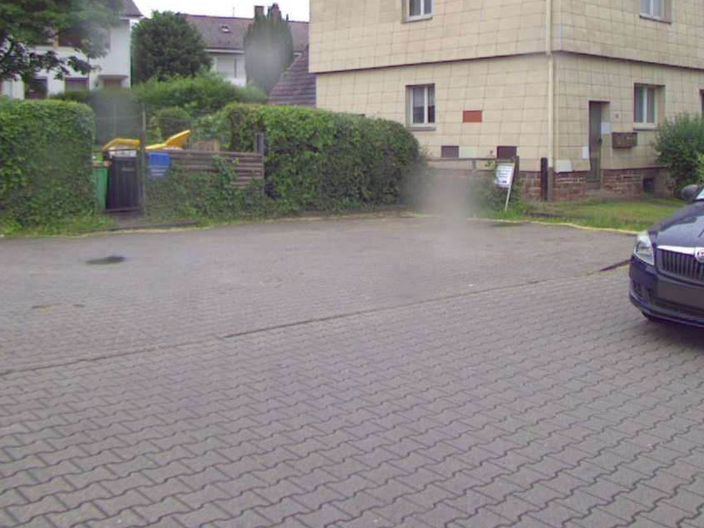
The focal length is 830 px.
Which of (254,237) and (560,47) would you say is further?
(560,47)

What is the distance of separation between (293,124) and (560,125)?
232 inches

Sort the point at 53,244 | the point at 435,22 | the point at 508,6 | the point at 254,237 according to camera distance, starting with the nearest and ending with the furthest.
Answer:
the point at 53,244 → the point at 254,237 → the point at 508,6 → the point at 435,22

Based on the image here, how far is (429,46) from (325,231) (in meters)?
8.34

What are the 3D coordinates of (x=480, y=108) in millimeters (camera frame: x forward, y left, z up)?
(19250, -3033, 3526)

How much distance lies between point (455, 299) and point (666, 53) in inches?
612

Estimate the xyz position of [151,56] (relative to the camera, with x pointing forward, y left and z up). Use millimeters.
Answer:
(50337, 12529, 12447)

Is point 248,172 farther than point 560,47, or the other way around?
point 560,47

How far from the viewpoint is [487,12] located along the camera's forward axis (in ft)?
60.9

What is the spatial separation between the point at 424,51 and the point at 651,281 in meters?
14.6

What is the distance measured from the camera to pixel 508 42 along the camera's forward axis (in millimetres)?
18283

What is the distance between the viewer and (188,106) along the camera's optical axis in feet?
87.8

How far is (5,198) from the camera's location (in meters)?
12.4

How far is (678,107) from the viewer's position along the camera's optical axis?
2137 centimetres

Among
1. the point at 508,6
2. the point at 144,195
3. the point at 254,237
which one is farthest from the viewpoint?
the point at 508,6

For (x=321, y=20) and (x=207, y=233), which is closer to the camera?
(x=207, y=233)

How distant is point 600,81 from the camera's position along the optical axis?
18.8m

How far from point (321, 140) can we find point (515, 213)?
414 centimetres

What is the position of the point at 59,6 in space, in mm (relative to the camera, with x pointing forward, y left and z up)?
(25874, 9441, 7990)

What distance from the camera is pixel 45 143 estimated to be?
41.5 ft

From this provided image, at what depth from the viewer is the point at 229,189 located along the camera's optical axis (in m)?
15.1

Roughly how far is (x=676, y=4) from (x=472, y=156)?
7.50m

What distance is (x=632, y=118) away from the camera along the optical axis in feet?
65.2
